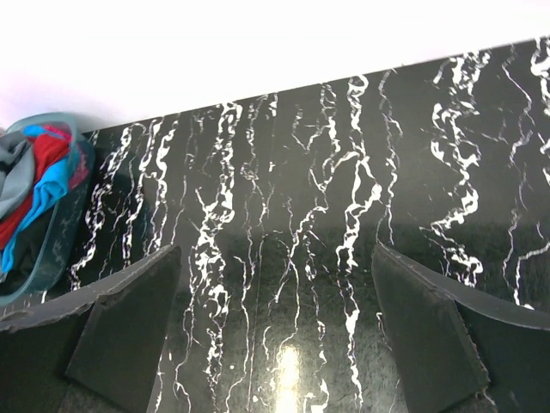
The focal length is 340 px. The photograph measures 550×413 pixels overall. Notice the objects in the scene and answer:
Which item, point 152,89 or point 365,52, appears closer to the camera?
point 365,52

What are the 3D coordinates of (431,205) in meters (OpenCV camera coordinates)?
(0.182, -0.006, 0.398)

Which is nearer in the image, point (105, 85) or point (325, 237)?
point (325, 237)

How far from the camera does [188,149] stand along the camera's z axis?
583 millimetres

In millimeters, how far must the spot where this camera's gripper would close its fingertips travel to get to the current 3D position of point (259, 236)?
331

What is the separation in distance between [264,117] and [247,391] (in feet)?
1.290

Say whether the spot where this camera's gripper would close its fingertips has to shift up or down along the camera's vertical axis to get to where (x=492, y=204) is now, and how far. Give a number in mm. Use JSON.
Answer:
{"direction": "up", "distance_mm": 26}

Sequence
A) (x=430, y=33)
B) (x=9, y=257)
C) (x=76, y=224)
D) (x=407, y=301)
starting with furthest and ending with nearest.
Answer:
(x=76, y=224)
(x=9, y=257)
(x=430, y=33)
(x=407, y=301)

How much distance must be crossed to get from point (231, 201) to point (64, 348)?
1.464 ft

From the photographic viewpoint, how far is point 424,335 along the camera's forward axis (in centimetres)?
9.9

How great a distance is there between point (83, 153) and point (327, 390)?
1.907ft

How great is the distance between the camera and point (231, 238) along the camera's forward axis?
1.624 feet

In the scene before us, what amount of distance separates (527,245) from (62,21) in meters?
0.612

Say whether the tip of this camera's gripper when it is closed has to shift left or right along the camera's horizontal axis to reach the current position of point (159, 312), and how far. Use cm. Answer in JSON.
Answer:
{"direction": "left", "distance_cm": 4.3}

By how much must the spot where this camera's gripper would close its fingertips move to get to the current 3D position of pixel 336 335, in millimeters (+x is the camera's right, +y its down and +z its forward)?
(71, 129, 249)

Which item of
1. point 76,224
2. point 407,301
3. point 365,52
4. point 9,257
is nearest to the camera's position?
point 407,301

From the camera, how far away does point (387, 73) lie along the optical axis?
1.555 ft

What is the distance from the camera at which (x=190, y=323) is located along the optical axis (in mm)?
481

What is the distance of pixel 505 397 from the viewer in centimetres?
6.6

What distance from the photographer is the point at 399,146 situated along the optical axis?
43.6 centimetres

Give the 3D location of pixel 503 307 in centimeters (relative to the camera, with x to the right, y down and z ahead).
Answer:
(5.5, 2.4, 8.2)

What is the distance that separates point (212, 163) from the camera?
1.810 feet

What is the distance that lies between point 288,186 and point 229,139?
0.464ft

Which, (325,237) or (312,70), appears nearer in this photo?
(325,237)

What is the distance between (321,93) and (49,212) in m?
0.482

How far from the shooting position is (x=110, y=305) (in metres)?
0.090

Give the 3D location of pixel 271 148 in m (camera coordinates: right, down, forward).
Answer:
(-0.011, -0.094, 0.515)
